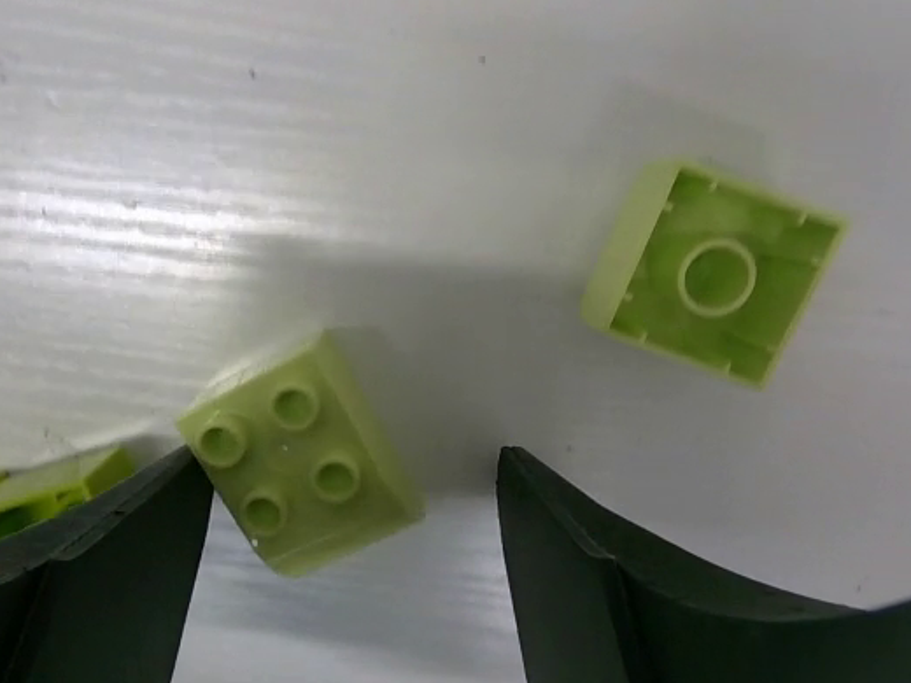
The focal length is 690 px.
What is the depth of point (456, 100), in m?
0.132
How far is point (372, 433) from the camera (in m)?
0.141
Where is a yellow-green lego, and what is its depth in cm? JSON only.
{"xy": [710, 265], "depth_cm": 11.9}
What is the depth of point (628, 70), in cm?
12.9
